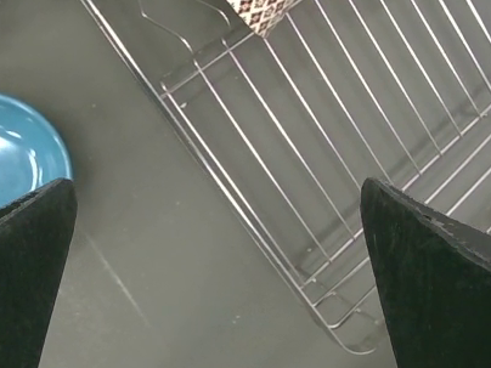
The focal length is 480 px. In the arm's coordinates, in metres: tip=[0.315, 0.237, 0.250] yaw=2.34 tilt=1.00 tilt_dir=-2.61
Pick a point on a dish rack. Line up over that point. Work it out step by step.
Dish rack: at (424, 73)
Where the gripper would land: (115, 175)
Error right in the picture ~ 0.292 m
Error up in the picture ~ 0.100 m
Picture right, in the arm's axes = (cos(yaw), sin(yaw)) = (cos(2.34), sin(2.34)) = (-0.696, 0.718)
Picture up, in the arm's axes = (-sin(yaw), cos(yaw)) = (-0.718, -0.696)
Move = error right * picture right + error up * picture up = 0.292 * (-0.696, 0.718) + 0.100 * (-0.718, -0.696) = (-0.275, 0.140) m
Goal = tip + move = (0.315, 0.237) + (-0.275, 0.140) = (0.040, 0.377) m
Length of the move = sqrt((-0.275)**2 + 0.140**2) = 0.309 m
Lined up already (within 0.02 m)? 0.309 >= 0.02, so no
